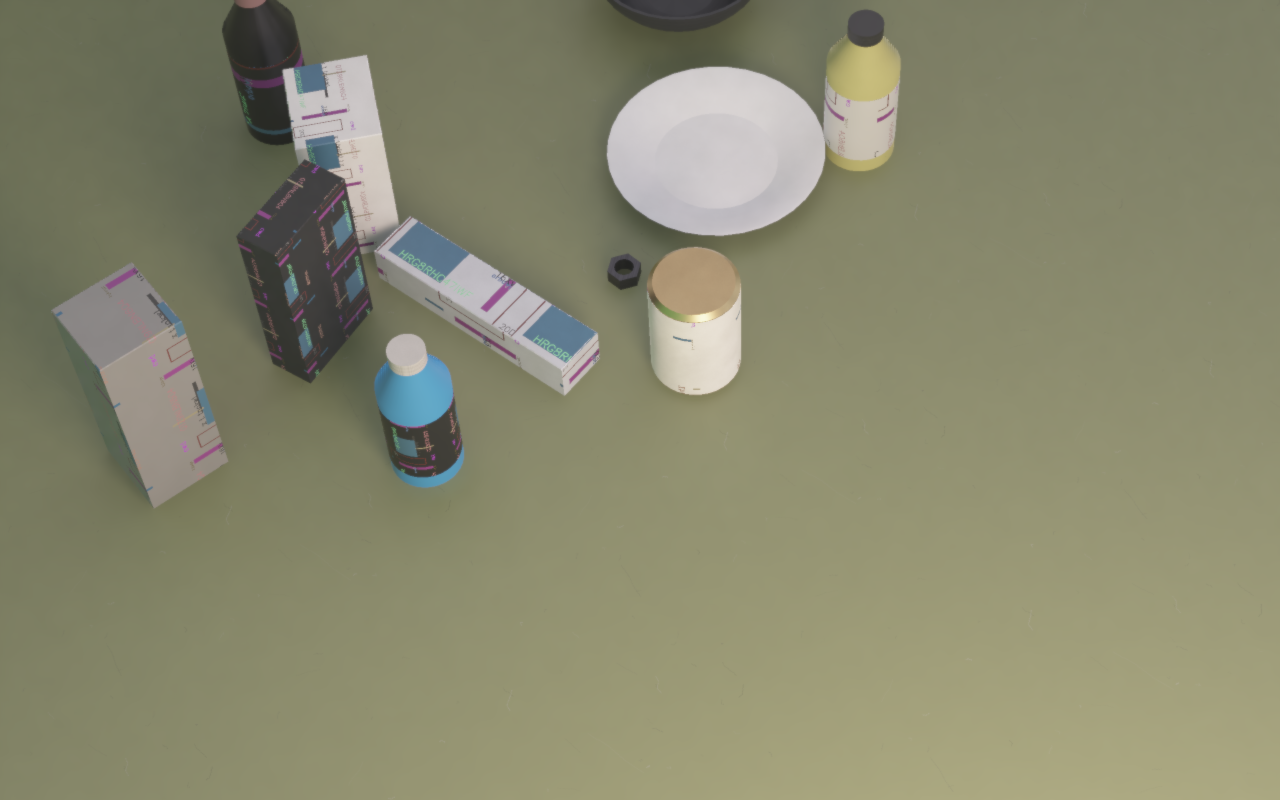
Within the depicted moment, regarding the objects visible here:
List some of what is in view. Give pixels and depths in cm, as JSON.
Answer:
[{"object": "box", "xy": [345, 139], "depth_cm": 191.6}, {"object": "plate", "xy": [716, 151], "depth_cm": 208.5}]

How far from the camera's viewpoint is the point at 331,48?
7.130 feet

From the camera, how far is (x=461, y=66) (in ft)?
7.07

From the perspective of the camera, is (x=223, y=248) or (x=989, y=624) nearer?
(x=989, y=624)

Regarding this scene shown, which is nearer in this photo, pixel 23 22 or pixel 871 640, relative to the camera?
pixel 871 640

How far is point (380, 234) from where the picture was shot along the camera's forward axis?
202.3cm

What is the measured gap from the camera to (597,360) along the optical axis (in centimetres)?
196.8

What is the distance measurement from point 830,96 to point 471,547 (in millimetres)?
496

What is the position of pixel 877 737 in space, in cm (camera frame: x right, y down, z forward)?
(17.7, 25.1, 177.1)

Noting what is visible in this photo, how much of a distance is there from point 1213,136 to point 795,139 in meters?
0.36

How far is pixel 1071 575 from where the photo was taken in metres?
1.84

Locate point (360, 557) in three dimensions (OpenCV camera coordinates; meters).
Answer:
(-0.220, 0.124, 1.873)

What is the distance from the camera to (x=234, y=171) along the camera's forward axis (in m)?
2.10

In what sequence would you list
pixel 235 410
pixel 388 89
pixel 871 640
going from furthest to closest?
pixel 388 89, pixel 235 410, pixel 871 640

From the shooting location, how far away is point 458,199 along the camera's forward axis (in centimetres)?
207.0

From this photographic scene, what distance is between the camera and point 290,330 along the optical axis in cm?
190.9

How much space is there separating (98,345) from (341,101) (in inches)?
12.42

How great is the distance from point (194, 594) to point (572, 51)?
0.63 metres
